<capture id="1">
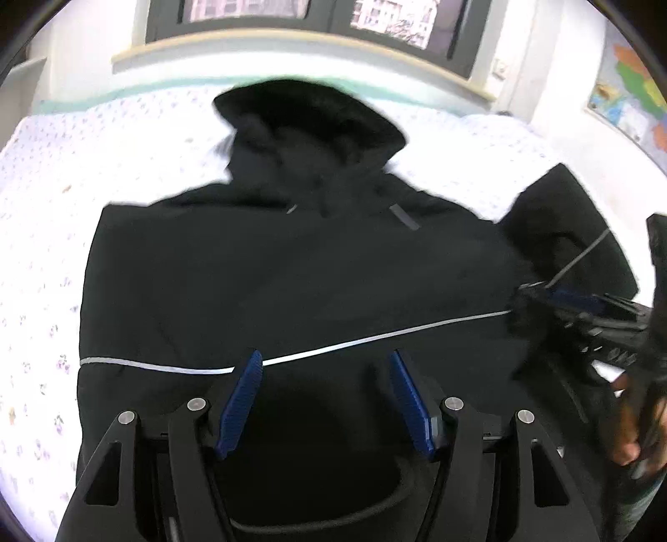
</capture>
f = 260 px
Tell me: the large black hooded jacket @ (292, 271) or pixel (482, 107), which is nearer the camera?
large black hooded jacket @ (292, 271)

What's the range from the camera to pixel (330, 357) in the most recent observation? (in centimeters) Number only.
14.6

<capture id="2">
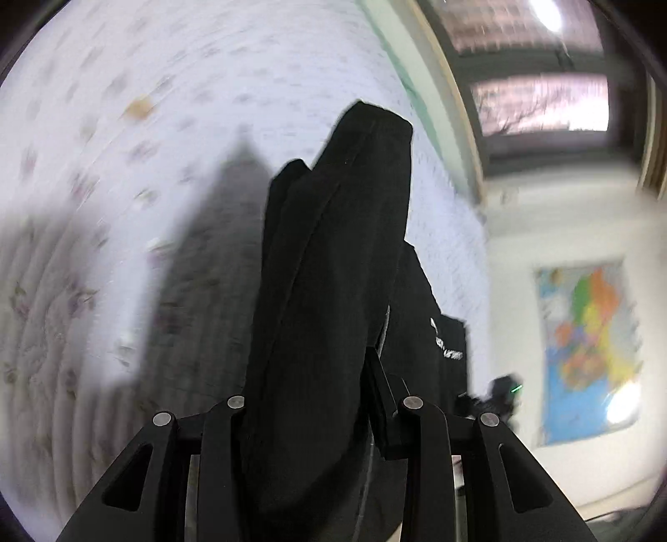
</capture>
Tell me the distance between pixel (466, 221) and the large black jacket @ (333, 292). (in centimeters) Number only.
102.9

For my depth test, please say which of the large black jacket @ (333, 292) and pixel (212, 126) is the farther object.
pixel (212, 126)

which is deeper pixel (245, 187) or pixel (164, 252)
pixel (245, 187)

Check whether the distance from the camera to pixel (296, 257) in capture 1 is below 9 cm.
no

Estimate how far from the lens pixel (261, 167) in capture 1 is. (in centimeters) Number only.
23.6

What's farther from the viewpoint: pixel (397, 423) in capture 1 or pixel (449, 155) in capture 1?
pixel (449, 155) in capture 1

